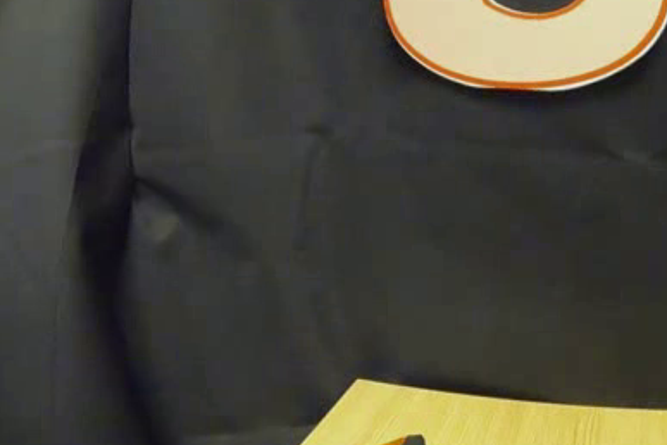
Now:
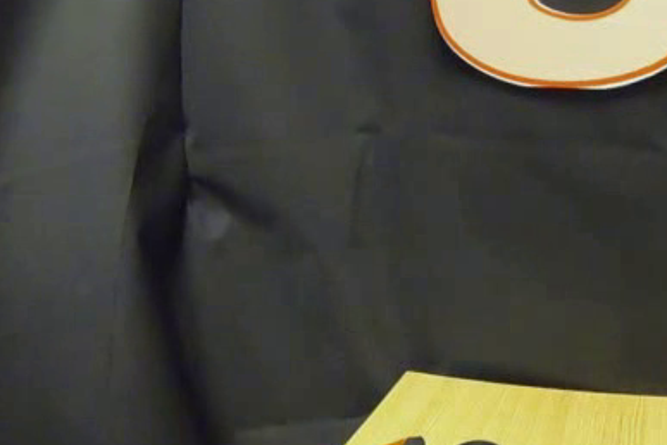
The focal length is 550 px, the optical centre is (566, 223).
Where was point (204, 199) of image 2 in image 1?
[149, 200]
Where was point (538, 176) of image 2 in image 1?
[488, 181]
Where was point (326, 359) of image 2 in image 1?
[275, 366]
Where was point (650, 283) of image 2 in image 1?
[603, 292]
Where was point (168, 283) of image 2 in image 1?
[115, 287]
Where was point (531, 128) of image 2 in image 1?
[483, 130]
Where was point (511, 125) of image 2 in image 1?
[462, 127]
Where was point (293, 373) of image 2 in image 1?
[242, 379]
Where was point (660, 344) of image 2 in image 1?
[614, 354]
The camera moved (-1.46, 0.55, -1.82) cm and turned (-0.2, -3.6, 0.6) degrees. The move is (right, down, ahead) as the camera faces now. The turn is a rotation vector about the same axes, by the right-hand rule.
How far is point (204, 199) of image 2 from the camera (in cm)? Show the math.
Same point in image 1: (149, 200)
Lens distortion: too large to triangulate
Estimated depth ~ 51.9 cm
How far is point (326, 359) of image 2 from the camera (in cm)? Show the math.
Same point in image 1: (275, 366)
Lens distortion: too large to triangulate
Estimated depth ~ 61.7 cm
